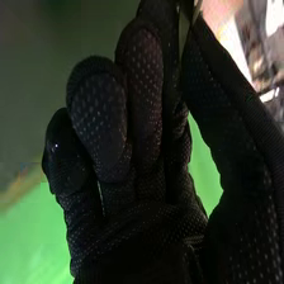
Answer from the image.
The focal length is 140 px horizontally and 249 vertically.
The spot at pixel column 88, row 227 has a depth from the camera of 0.09 m.
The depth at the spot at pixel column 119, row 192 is 0.08 m.
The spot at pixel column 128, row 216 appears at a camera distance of 0.08 m.
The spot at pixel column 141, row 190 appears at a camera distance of 0.09 m.
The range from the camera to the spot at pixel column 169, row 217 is 0.08 m.
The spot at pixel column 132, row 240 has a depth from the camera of 0.08 m.
